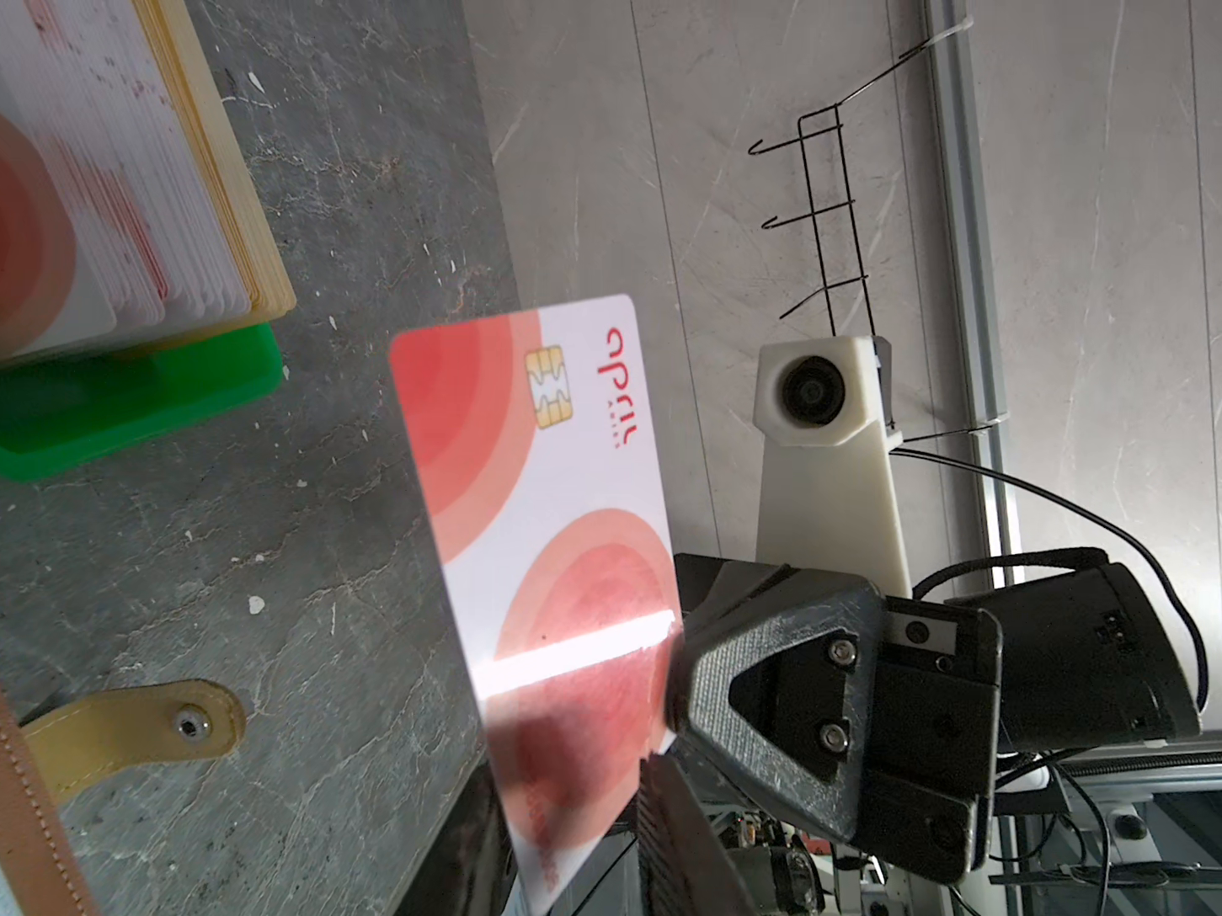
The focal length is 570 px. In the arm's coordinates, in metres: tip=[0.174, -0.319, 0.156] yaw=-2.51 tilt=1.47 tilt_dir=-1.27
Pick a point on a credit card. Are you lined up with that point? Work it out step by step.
Credit card: at (557, 524)
Spot straight below the gripper: (571, 804)
Gap right in the image ≈ -0.032 m
Gap up in the image ≈ 0.029 m
Image right, in the arm's axes = (cos(yaw), sin(yaw)) = (cos(-2.51), sin(-2.51)) = (-0.807, -0.590)
Image up, in the arm's axes = (-sin(yaw), cos(yaw)) = (0.590, -0.807)
Move = gap right × image right + gap up × image up = -0.032 × (-0.807, -0.590) + 0.029 × (0.590, -0.807) = (0.043, -0.005) m
New position = tip + move = (0.174, -0.319) + (0.043, -0.005) = (0.217, -0.324) m
Length of the move = √(0.043² + (-0.005)²) = 0.043 m
Lined up (within 0.02 m)? 0.043 ≥ 0.02, so no
